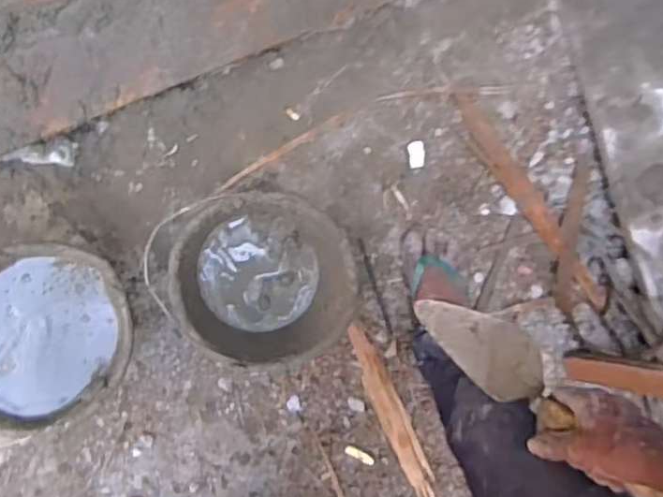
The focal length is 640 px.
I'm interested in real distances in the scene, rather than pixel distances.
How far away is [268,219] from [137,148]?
0.897 ft

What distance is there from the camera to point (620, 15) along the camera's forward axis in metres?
1.22

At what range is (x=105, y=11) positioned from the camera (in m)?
1.02

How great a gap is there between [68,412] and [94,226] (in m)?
0.35

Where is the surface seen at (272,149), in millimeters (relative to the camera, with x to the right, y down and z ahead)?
(-109, -179, 1170)

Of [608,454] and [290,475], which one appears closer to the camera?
[608,454]

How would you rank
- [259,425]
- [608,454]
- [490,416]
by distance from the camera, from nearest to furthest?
[608,454]
[490,416]
[259,425]

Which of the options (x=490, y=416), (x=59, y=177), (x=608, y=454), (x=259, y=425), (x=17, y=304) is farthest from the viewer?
(x=259, y=425)

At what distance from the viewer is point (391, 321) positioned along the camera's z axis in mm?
1270

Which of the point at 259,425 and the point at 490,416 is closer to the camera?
the point at 490,416

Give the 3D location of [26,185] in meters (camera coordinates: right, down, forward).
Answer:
(-0.549, -0.114, 1.109)

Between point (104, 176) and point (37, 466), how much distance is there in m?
0.56

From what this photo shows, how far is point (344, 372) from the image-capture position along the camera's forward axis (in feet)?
4.11

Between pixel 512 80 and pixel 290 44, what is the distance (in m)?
0.42

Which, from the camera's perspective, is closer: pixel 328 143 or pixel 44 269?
pixel 44 269

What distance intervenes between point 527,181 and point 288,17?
546mm

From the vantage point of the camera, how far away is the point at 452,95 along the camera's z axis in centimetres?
124.6

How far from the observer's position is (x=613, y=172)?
127.2cm

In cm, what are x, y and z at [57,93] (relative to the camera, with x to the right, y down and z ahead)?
(-44.6, -25.3, 101.5)

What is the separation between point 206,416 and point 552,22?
970 millimetres

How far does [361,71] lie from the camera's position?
47.14 inches

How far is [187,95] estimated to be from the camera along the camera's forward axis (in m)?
1.13

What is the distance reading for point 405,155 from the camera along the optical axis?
4.061 feet
